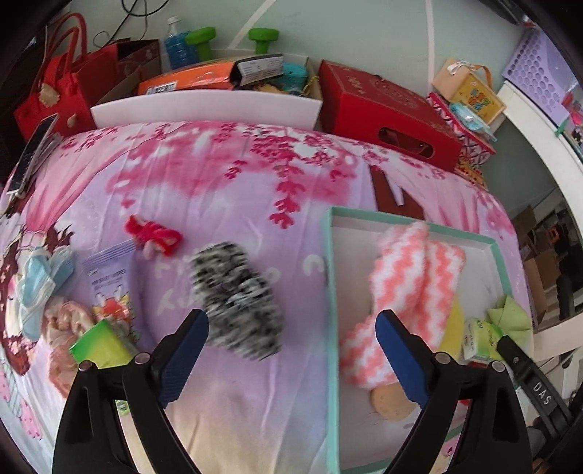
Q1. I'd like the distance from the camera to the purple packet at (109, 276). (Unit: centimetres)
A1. 13.6 cm, roughly.

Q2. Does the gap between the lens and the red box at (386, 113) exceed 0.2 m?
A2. Yep

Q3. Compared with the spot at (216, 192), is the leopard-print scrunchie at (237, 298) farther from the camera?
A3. Nope

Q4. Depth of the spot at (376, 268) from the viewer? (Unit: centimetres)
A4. It's about 13.8 cm away.

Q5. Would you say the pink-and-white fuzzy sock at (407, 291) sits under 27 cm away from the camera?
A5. Yep

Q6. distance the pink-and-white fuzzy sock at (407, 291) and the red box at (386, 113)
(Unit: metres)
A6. Approximately 0.359 m.

